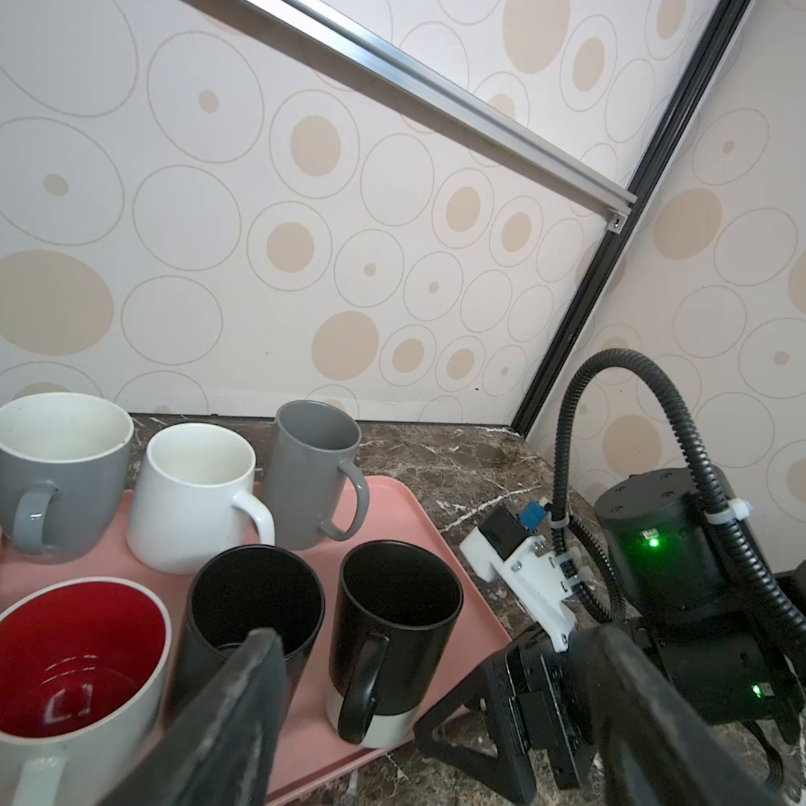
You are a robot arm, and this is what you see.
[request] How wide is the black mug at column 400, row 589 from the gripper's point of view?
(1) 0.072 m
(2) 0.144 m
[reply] (1) 0.072 m
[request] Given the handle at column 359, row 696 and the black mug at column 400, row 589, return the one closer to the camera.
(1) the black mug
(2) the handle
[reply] (2) the handle
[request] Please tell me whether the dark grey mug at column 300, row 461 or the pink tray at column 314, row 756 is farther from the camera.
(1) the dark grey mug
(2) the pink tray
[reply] (1) the dark grey mug
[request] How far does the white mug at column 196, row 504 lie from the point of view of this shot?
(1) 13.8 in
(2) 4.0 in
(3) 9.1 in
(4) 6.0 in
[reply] (1) 13.8 in
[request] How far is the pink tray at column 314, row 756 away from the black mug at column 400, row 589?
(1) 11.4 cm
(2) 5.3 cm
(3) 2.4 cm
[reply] (1) 11.4 cm
